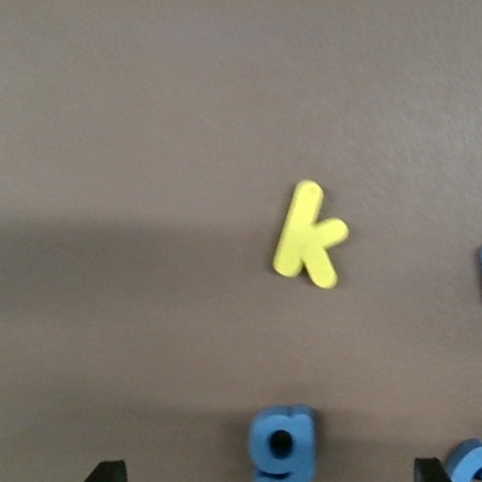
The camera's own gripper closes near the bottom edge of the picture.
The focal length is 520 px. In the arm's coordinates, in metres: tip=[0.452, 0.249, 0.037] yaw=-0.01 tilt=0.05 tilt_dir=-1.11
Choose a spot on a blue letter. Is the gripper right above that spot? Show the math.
Blue letter: at (283, 430)
Going straight down, the gripper lands at: (274, 432)
Offset right in the picture ≈ 0.003 m
Offset up in the picture ≈ -0.002 m
Picture right, in the arm's axes = (cos(yaw), sin(yaw)) = (cos(-0.01), sin(-0.01)) = (1.000, -0.010)
Picture up, in the arm's axes = (-sin(yaw), cos(yaw)) = (0.010, 1.000)
Move = offset right × picture right + offset up × picture up = 0.003 × (1.000, -0.010) + (-0.002) × (0.010, 1.000) = (0.003, -0.002) m
New position = tip + move = (0.452, 0.249) + (0.003, -0.002) = (0.455, 0.247) m
Distance to move = √(0.003² + (-0.002)²) = 0.004 m
Lined up (within 0.02 m)? 0.004 < 0.02, so yes
